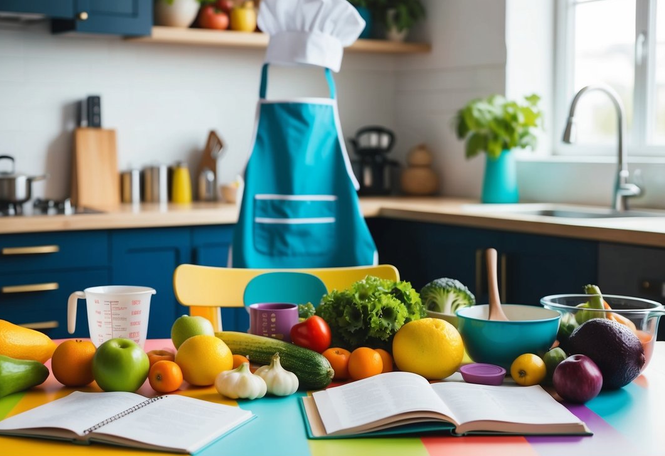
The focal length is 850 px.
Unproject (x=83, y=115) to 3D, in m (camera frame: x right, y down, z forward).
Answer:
(-1.07, -0.49, 3.65)

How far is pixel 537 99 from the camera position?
140 inches

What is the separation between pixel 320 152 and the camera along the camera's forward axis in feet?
9.10

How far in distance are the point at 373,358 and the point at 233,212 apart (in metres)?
2.06

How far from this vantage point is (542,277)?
2.82 m

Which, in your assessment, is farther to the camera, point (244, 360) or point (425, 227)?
point (425, 227)

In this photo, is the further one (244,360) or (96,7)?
(96,7)

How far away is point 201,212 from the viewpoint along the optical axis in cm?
323

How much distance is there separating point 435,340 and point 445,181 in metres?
2.94

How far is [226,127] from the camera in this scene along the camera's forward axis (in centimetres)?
402

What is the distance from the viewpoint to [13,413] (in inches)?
44.8

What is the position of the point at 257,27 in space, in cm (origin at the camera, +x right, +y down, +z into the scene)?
(-34, -91, 384)

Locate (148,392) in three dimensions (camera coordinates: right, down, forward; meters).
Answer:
(-0.27, 0.24, 1.24)

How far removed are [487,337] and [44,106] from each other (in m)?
2.80

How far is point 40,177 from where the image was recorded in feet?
10.6

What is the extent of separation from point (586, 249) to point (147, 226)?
5.08 feet

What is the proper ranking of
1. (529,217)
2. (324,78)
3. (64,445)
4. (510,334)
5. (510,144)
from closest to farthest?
(64,445) < (510,334) < (529,217) < (510,144) < (324,78)

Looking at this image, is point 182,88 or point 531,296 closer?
point 531,296

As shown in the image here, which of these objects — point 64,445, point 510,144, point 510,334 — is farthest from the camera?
point 510,144

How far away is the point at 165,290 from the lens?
3217mm

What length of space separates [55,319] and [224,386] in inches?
79.1

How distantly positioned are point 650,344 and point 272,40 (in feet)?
5.57

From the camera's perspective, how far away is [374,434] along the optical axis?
1.06 meters
